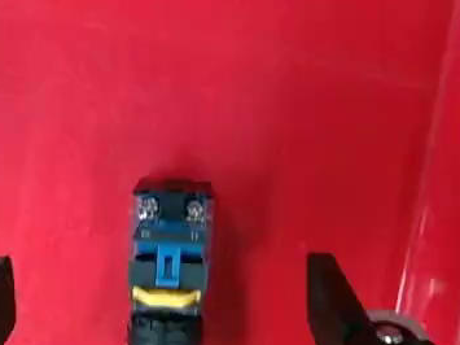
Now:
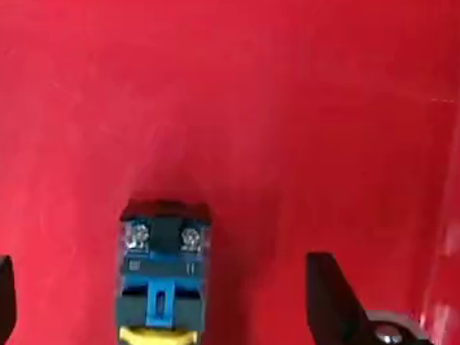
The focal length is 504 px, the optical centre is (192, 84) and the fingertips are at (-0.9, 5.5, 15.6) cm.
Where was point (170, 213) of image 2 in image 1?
[176, 188]
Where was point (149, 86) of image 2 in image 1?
[155, 75]
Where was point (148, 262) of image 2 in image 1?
[157, 230]
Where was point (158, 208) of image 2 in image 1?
[166, 185]
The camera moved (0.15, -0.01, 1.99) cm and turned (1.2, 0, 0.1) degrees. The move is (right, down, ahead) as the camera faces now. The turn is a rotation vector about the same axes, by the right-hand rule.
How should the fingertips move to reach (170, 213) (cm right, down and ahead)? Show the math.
In image 1: (176, 188)
Lens distortion: small
With the camera's turn undone = (176, 188) rotated by (-1.2, 0, -0.1) degrees = (176, 199)
Disparity in y = 199 − 213 = -14 px
Pixels from centre = 199 − 84 = 115 px
Depth = (focal length × move down − pixels from centre × move ahead) / disparity = (504 × (-0.01) − 115 × 1.99) / (-14) = (-5.04 − 228.85) / (-14) = -233.89 / (-14) = 16.7 cm
Right of the camera = (x − centre x) × depth / focal length = (170 − 192) × 16.7 / 504 = -0.7 cm
Down from the camera = (y − centre y) × depth / focal length = (213 − 84) × 16.7 / 504 = 4.3 cm
From the fingertips = (right, down, depth) − fingertips = (-0.7, 4.3, 16.7) − (-0.9, 5.5, 15.6) = (0.2, -1.2, 1.1) cm
Between the fingers? maybe
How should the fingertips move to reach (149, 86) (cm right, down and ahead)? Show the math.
In image 1: (155, 75)
Lens distortion: small
With the camera's turn undone = (155, 75) rotated by (-1.2, 0, -0.1) degrees = (155, 86)
Disparity in x = 155 − 149 = 6 px, too small to triangulate
Depth by eye ≈ 19.2 cm
Right of the camera = (x − centre x) × depth / focal length = (149 − 192) × 19.2 / 504 = -1.6 cm
Down from the camera = (y − centre y) × depth / focal length = (86 − 84) × 19.2 / 504 = 0.1 cm
From the fingertips = (right, down, depth) − fingertips = (-1.6, 0.1, 19.2) − (-0.9, 5.5, 15.6) = (-0.7, -5.4, 3.6) cm
Between the fingers? no
